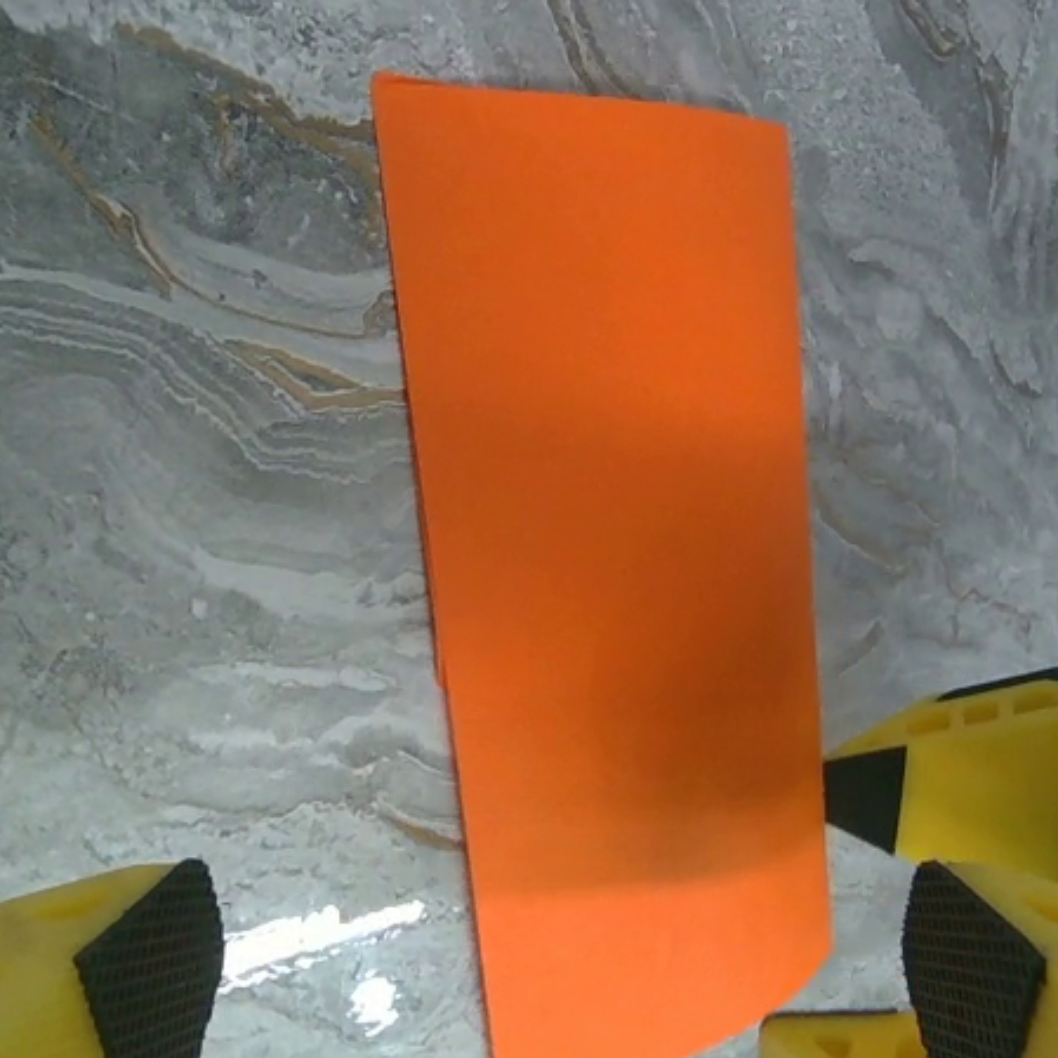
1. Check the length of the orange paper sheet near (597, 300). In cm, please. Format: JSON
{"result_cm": 20.6}
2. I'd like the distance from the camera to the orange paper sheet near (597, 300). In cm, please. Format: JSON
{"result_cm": 18.0}
